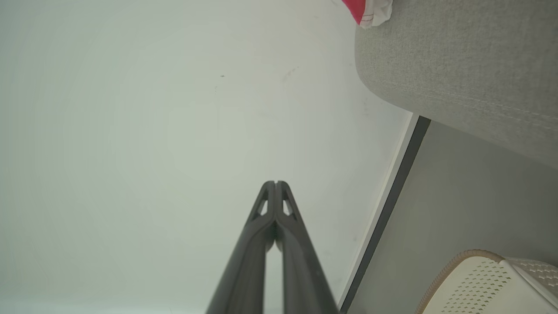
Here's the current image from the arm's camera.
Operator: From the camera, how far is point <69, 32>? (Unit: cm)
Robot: 44.7 cm.
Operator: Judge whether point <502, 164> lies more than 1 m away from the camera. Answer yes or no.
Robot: No.
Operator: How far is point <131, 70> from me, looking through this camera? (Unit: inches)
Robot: 19.6 in.
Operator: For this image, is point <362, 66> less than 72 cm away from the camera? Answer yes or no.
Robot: Yes.
